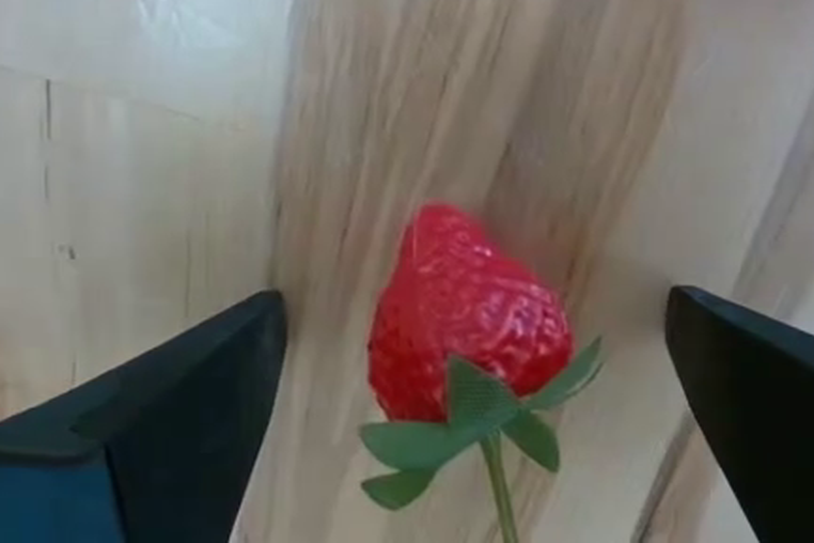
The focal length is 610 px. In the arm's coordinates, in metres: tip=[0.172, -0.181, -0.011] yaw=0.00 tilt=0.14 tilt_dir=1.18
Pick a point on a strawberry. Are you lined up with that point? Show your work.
Strawberry: at (467, 327)
Spot straight below the gripper: (472, 317)
Error right in the image ≈ -0.004 m
Error up in the image ≈ 0.009 m
Image right, in the arm's axes = (cos(yaw), sin(yaw)) = (cos(0.00), sin(0.00)) = (1.000, 0.000)
Image up, in the arm's axes = (-sin(yaw), cos(yaw)) = (0.000, 1.000)
Move = error right × image right + error up × image up = -0.004 × (1.000, 0.000) + 0.009 × (0.000, 1.000) = (-0.004, 0.009) m
Goal = tip + move = (0.172, -0.181) + (-0.004, 0.009) = (0.168, -0.172) m
Distance to move = √((-0.004)² + 0.009²) = 0.010 m
Lined up (within 0.02 m)? 0.010 < 0.02, so yes
